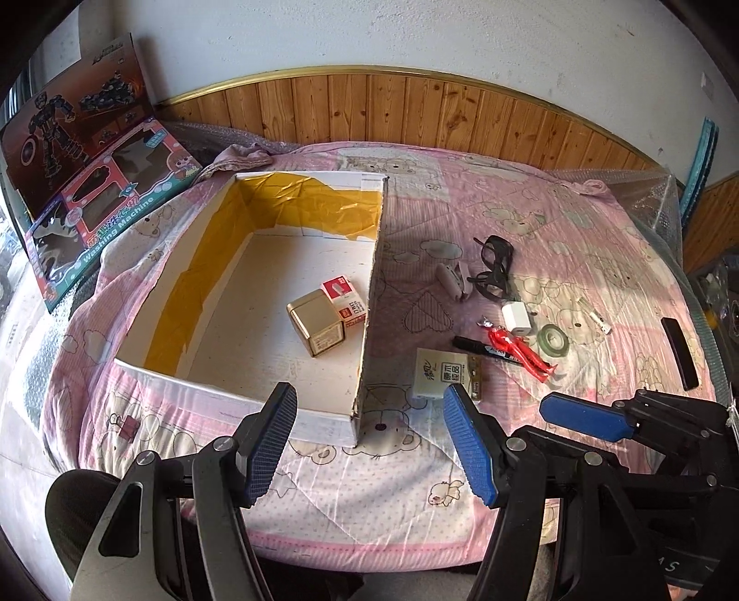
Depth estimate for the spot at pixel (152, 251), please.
16.6 in
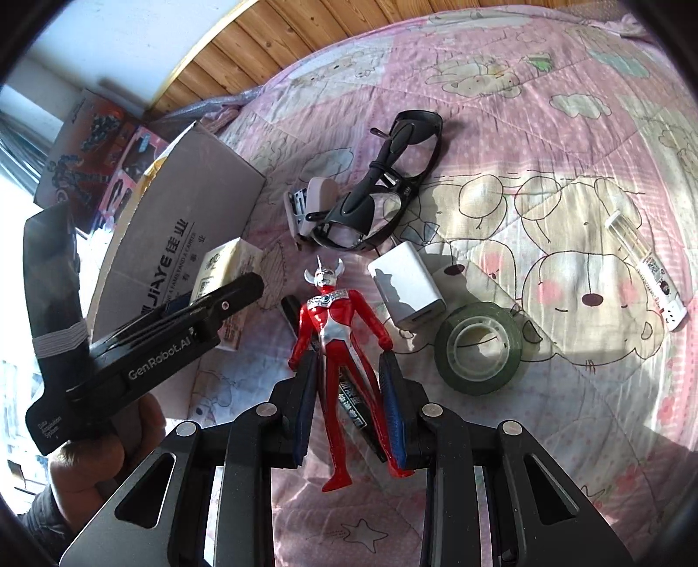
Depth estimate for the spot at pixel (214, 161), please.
9.5 in
